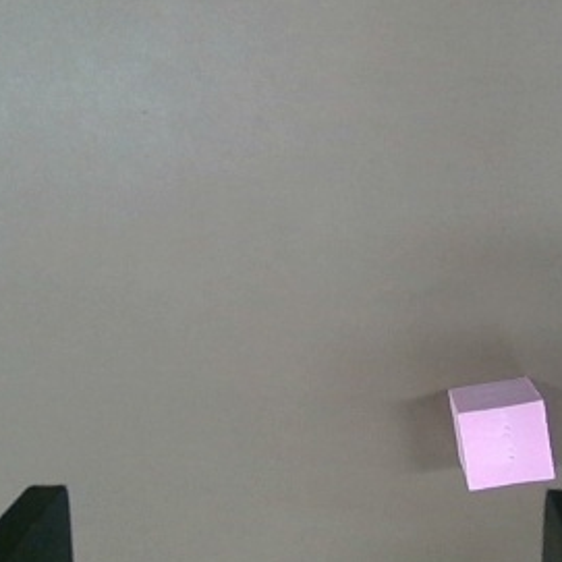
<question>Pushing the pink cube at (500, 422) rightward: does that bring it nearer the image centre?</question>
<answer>no</answer>
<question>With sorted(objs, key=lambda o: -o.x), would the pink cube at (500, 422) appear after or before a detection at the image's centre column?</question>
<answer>before</answer>
